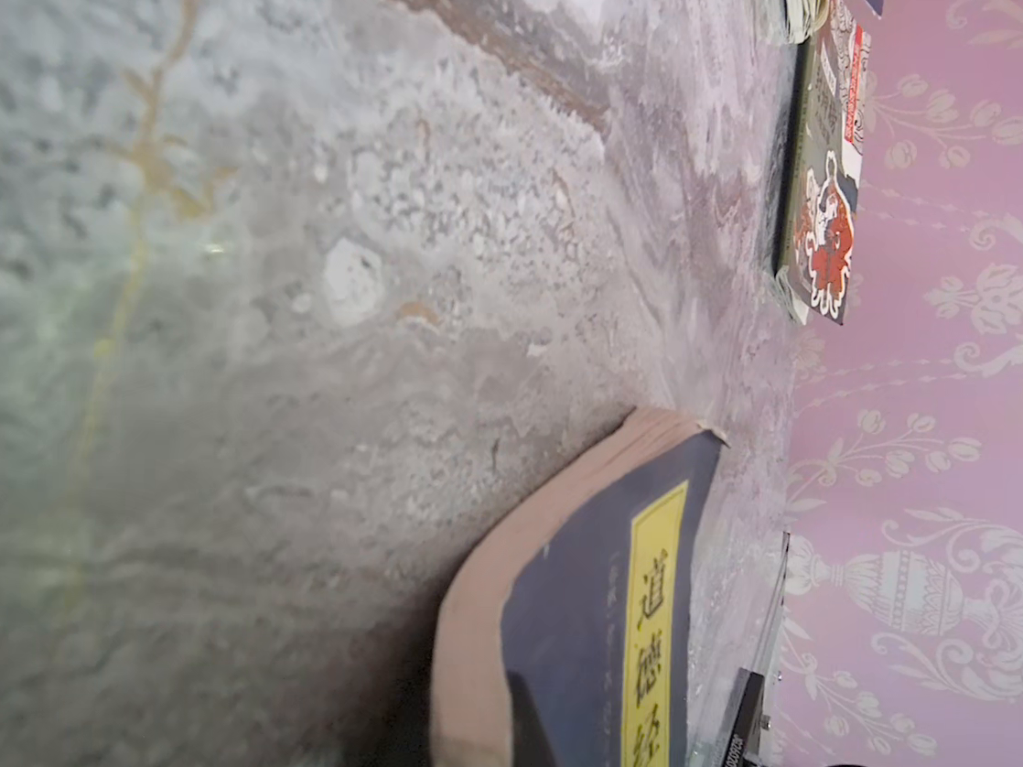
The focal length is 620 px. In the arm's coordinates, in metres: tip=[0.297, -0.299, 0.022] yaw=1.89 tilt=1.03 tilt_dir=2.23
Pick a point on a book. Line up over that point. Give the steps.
Book: pixel (546, 648)
Spot straight below the gripper: (427, 683)
Error right in the picture ≈ 0.025 m
Error up in the picture ≈ -0.005 m, after correcting for the viewing angle (in raw pixels, the point is above the landing spot)
Picture right, in the arm's axes = (cos(yaw), sin(yaw)) = (cos(1.89), sin(1.89)) = (-0.314, 0.949)
Picture up, in the arm's axes = (-sin(yaw), cos(yaw)) = (-0.949, -0.314)
Move = error right × picture right + error up × picture up = 0.025 × (-0.314, 0.949) + (-0.005) × (-0.949, -0.314) = (-0.003, 0.025) m
New position = tip + move = (0.297, -0.299) + (-0.003, 0.025) = (0.294, -0.274) m
Length of the move = √((-0.003)² + 0.025²) = 0.025 m
Lined up before moving (within 0.02 m)? 0.025 ≥ 0.02, so no
